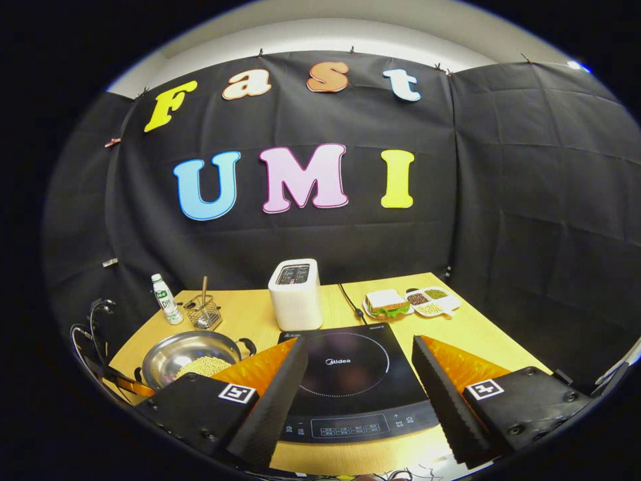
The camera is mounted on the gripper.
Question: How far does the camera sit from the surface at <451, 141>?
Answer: approximately 33.2 inches

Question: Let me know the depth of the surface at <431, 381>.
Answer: approximately 3.1 inches

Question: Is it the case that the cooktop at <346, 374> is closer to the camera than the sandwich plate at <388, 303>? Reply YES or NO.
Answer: YES

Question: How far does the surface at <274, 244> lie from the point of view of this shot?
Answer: approximately 36.7 inches

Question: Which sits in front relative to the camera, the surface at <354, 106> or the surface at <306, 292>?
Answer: the surface at <306, 292>

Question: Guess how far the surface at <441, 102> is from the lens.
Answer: approximately 30.3 inches

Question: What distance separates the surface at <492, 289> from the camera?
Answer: approximately 29.5 inches

